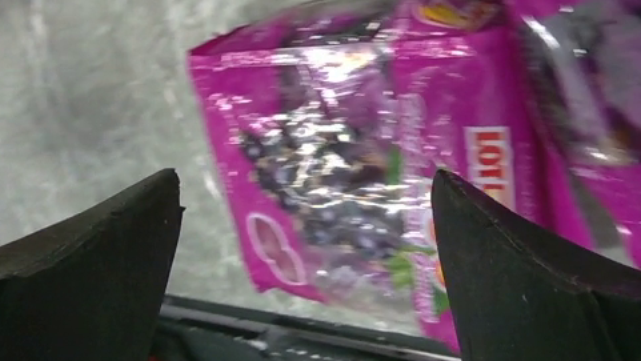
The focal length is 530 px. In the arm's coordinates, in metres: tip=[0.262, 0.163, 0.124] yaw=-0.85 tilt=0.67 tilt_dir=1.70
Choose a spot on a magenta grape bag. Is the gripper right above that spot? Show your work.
Magenta grape bag: at (337, 101)
Where the gripper would land: (387, 112)
Error right in the image ~ -0.021 m
Error up in the image ~ -0.001 m
Image right, in the arm's axes = (cos(yaw), sin(yaw)) = (cos(-0.85), sin(-0.85)) = (0.660, -0.751)
Image up, in the arm's axes = (-sin(yaw), cos(yaw)) = (0.751, 0.660)
Move = error right * image right + error up * image up = -0.021 * (0.660, -0.751) + (-0.001) * (0.751, 0.660) = (-0.015, 0.015) m
New position = tip + move = (0.262, 0.163) + (-0.015, 0.015) = (0.247, 0.178) m
Length of the move = sqrt((-0.015)**2 + 0.015**2) = 0.021 m
Lined up (within 0.02 m)? 0.021 >= 0.02, so no
